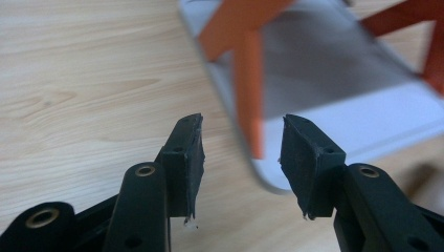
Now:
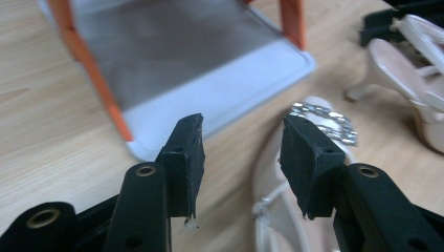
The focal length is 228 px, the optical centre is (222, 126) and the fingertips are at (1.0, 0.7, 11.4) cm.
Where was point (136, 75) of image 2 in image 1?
[264, 87]
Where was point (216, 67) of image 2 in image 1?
[344, 98]
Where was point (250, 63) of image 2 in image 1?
[382, 102]
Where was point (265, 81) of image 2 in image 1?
[400, 126]
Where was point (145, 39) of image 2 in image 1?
[272, 53]
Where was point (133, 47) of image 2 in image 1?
[261, 59]
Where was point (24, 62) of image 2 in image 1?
[158, 54]
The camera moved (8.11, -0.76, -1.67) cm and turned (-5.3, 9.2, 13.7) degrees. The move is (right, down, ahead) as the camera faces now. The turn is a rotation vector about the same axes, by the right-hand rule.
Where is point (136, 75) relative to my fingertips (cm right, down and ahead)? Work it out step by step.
Match in image 1: (264, 87)
Lens distortion: small
Corrected for the turn = (264, 87) rotated by (5.3, -9.2, -13.7) degrees = (215, 61)
Shift in x = 215 − 136 = 79 px
Pixels from centre = 215 − 222 = -7 px
Depth = (focal length × move right − pixels from centre × move ahead) ÷ shift = (228 × 8.11 − (-7) × (-1.67)) ÷ 79 = (1849.08 − 11.69) ÷ 79 = 1837.39 ÷ 79 = 23.3 cm
Right of the camera = (x − centre x) × depth ÷ focal length = (136 − 222) × 23.3 ÷ 228 = -8.8 cm
Down from the camera = (y − centre y) × depth ÷ focal length = (75 − 126) × 23.3 ÷ 228 = -5.2 cm
From the fingertips = (right, down, depth) − fingertips = (-8.8, -5.2, 23.3) − (1.0, 0.7, 11.4) = (-9.8, -5.9, 11.9) cm
If I closed now, would that point be between the fingertips? no
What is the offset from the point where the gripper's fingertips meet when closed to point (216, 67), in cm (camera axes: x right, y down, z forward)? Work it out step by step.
Match in image 1: (344, 98)
Lens distortion: small
Corrected for the turn = (344, 98) rotated by (5.3, -9.2, -13.7) degrees = (291, 56)
Shift in x = 291 − 216 = 75 px
Pixels from centre = 291 − 222 = 69 px
Depth = (focal length × move right − pixels from centre × move ahead) ÷ shift = (228 × 8.11 − 69 × (-1.67)) ÷ 75 = (1849.08 − (-115.23)) ÷ 75 = 1964.31 ÷ 75 = 26.2 cm
Right of the camera = (x − centre x) × depth ÷ focal length = (216 − 222) × 26.2 ÷ 228 = -0.7 cm
Down from the camera = (y − centre y) × depth ÷ focal length = (67 − 126) × 26.2 ÷ 228 = -6.8 cm
From the fingertips = (right, down, depth) − fingertips = (-0.7, -6.8, 26.2) − (1.0, 0.7, 11.4) = (-1.7, -7.5, 14.8) cm
If I closed now, would that point be between the fingertips? no
